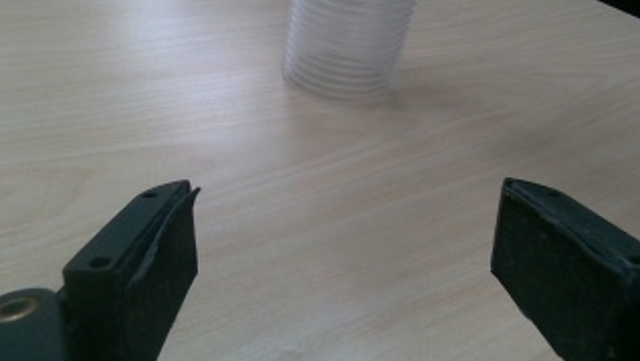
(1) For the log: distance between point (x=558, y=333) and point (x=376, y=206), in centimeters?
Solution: 11.9
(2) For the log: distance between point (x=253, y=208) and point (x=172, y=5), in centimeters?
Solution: 21.7
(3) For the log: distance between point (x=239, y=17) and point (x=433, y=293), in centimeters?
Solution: 25.2
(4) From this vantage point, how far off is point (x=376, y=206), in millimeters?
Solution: 198
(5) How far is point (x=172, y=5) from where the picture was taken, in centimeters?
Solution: 32.5
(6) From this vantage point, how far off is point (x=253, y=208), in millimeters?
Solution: 185
